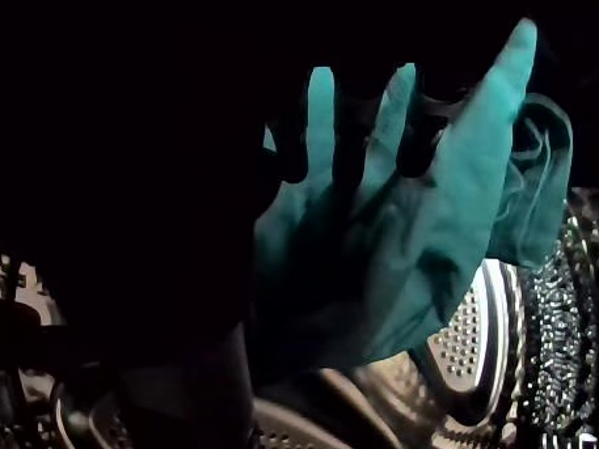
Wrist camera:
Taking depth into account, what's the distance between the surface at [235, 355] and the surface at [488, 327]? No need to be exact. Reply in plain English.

Around 50cm, point to point.

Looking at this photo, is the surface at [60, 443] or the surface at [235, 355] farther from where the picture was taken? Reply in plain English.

I'd go with the surface at [60, 443].

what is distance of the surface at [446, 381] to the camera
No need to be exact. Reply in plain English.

47cm or so.

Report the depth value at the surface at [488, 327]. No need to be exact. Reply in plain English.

It's roughly 48cm from the lens.

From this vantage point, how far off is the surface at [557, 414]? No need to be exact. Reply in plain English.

Around 41cm.

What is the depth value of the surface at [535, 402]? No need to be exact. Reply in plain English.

The camera is 43cm from the surface at [535, 402].

